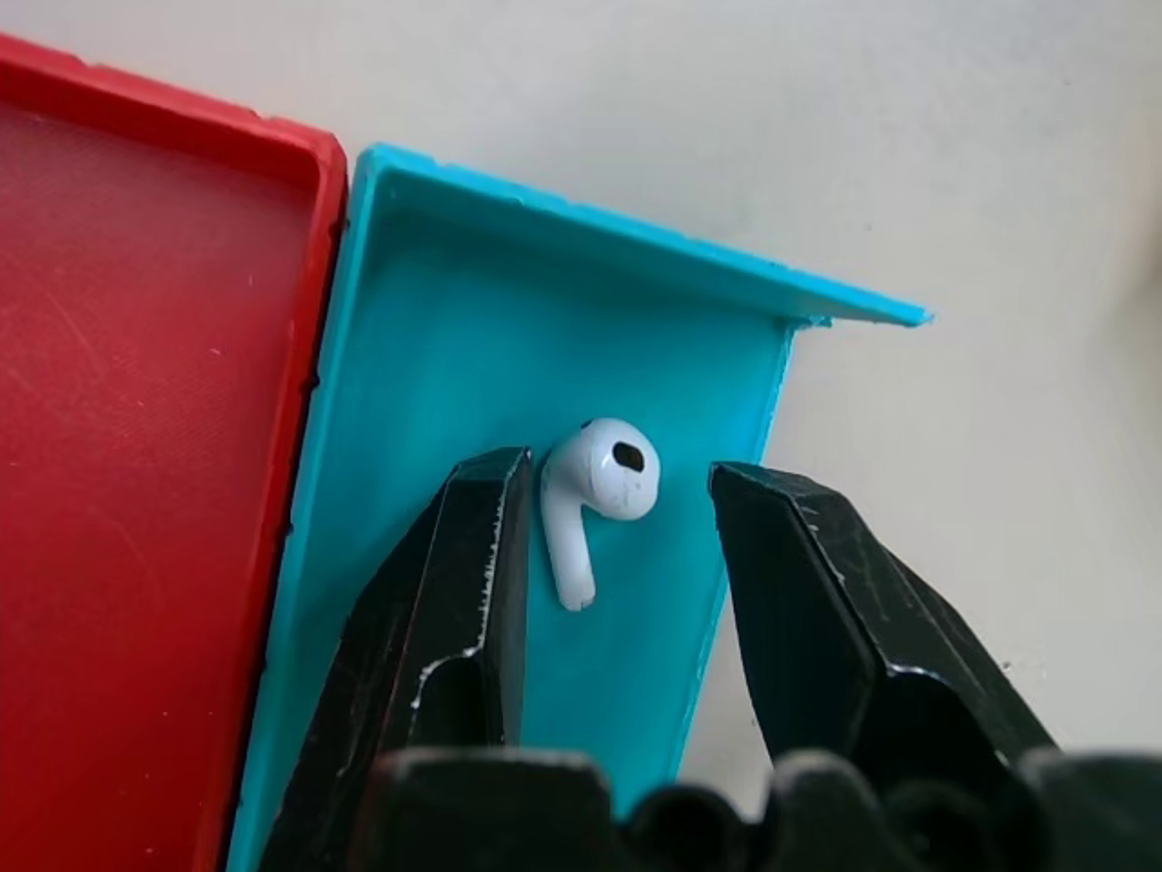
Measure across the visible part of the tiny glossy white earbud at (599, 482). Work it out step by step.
True size ≈ 2.4 cm
Edges: (550, 559), (634, 428)
Size in pixels = √((634 - 550)² + (559 - 428)²) = 156 px
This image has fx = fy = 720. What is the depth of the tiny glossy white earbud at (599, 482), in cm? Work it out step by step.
Distance from the camera = focal length · true size / size in pixels = 720 · 2.4 / 156 = 11.1 cm
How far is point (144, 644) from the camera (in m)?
0.094
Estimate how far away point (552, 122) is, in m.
0.109
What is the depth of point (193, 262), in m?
0.090
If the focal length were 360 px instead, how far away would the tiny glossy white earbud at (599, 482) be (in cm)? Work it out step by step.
Distance from the camera = focal length · true size / size in pixels = 360 · 2.4 / 156 = 5.5 cm
